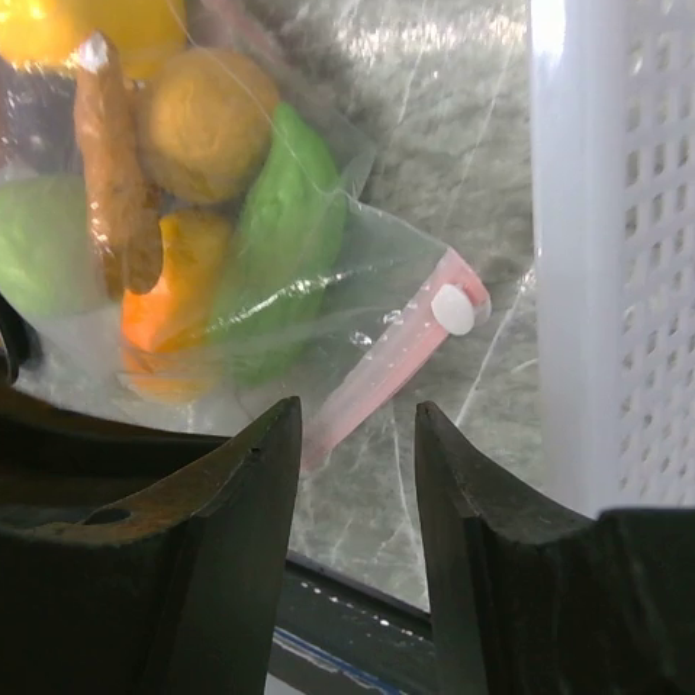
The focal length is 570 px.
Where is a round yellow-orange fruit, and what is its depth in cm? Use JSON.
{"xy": [208, 106], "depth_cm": 21.5}
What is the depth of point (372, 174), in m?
0.244
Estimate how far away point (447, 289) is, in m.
0.163
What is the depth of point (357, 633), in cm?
37.6
